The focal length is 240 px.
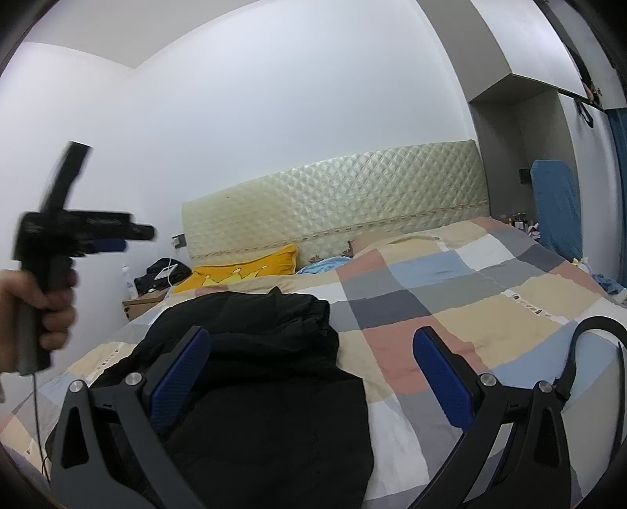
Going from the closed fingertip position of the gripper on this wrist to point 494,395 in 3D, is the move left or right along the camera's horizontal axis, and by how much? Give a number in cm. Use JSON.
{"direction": "right", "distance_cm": 6.0}

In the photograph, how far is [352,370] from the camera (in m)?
0.41

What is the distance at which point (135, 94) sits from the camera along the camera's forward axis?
1.24m

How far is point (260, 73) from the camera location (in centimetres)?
112.5

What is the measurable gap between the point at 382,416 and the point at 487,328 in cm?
30.2

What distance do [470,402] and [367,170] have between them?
3.822 feet

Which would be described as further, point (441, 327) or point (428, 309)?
point (428, 309)

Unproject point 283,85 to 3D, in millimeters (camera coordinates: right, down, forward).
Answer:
(-160, -999, 1131)

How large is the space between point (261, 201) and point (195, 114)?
81.8cm

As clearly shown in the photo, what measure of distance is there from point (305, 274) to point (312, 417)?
0.74m

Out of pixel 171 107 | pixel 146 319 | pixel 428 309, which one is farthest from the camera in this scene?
pixel 171 107

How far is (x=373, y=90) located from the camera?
1066mm

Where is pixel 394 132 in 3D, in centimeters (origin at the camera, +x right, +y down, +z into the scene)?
(44.5, -67.5, 110.9)

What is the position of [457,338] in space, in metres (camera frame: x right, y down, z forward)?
(0.296, 0.162, 0.404)

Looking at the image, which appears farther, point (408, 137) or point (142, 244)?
point (142, 244)

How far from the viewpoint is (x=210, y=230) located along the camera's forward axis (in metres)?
1.30

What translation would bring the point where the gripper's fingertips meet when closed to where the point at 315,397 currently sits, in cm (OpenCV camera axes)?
(0.5, 16.6, 17.9)

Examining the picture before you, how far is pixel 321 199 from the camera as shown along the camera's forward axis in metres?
1.17

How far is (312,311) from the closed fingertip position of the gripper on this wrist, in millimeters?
288

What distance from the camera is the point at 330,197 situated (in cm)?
116.3

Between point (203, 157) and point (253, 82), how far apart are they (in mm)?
563

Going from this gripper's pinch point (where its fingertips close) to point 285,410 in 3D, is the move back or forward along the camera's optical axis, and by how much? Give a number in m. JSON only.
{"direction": "forward", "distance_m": 0.160}

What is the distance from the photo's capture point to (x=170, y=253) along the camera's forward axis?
5.046 ft

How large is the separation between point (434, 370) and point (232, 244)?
4.288ft

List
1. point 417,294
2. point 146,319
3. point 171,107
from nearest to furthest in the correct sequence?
point 417,294 → point 146,319 → point 171,107

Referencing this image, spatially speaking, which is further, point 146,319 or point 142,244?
point 142,244

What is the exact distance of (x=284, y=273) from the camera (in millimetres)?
1055
